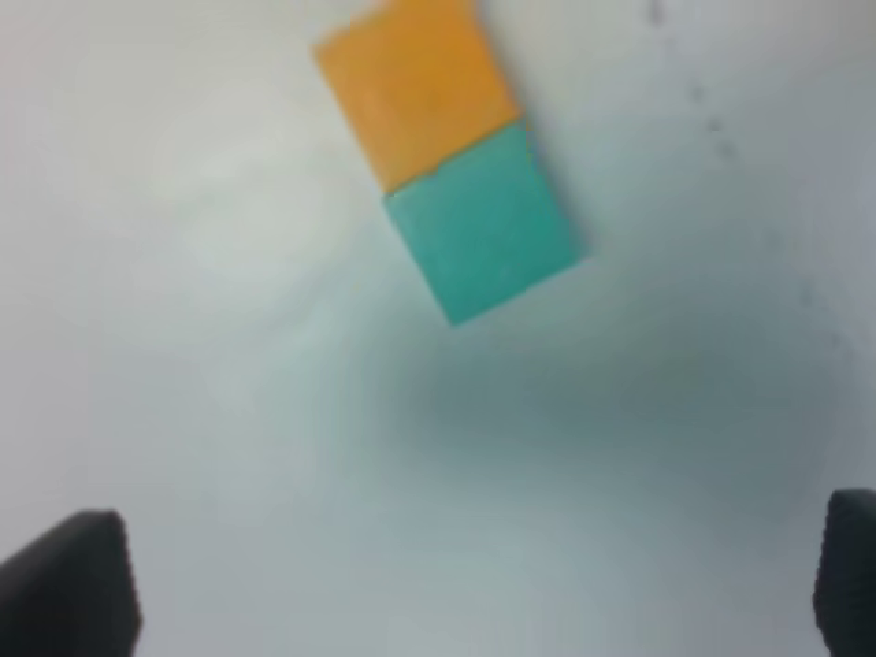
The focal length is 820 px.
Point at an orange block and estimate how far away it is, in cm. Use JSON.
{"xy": [418, 89], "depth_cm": 24.4}
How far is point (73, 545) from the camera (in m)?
0.104
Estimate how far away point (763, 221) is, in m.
0.255
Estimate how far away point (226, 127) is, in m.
0.246
